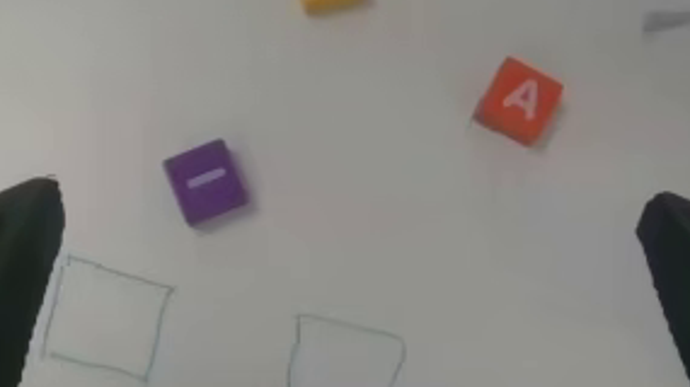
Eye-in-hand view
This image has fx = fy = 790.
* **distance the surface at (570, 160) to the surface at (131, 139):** 8.2 in
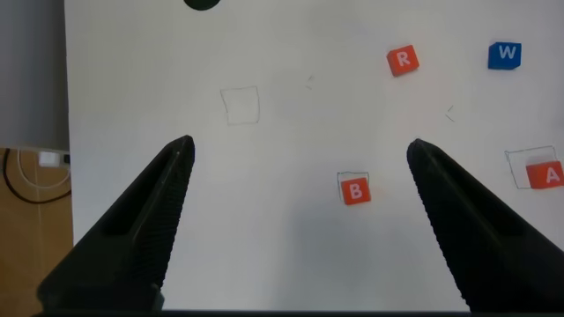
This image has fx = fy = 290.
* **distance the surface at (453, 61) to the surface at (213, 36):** 12.5 in
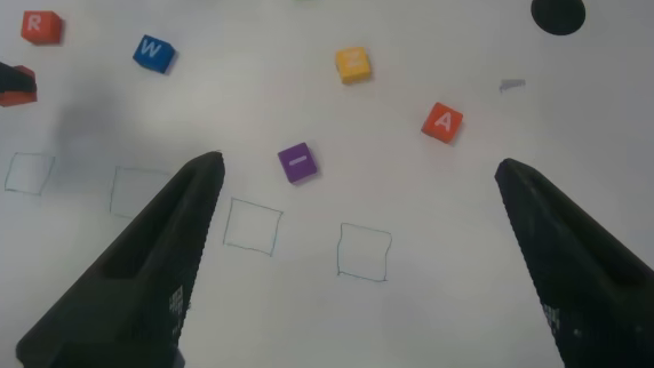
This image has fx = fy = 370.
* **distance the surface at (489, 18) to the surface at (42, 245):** 20.4 in
